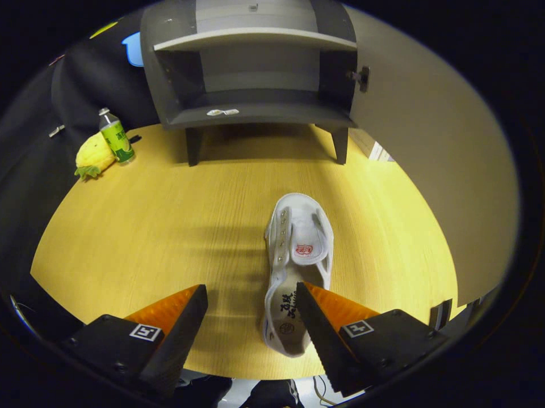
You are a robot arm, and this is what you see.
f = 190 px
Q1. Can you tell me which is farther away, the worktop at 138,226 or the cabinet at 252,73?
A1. The cabinet

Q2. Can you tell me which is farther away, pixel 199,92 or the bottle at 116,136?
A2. Pixel 199,92

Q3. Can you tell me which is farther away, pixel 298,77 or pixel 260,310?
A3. Pixel 298,77

